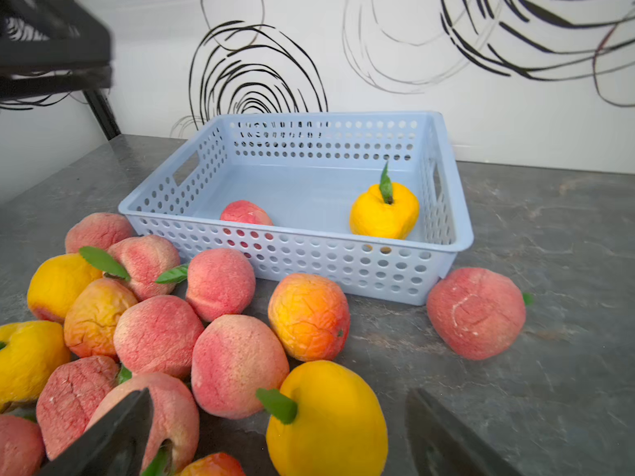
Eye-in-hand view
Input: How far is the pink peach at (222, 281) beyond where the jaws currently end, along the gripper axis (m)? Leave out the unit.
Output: 0.138
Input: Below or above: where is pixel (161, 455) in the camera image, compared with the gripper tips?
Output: below
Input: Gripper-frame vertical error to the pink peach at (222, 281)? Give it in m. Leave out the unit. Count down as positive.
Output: 0.046
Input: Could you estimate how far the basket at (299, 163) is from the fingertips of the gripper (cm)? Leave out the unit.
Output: 40.7
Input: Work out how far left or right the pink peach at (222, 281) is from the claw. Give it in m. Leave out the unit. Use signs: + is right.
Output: -0.050
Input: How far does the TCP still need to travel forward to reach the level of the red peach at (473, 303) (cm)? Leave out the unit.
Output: 10.4
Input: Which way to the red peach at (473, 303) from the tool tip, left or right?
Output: right
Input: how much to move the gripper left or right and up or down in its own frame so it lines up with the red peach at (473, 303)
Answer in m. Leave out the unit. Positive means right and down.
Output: (0.144, 0.040)
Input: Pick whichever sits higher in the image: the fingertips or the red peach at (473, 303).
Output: the red peach at (473, 303)
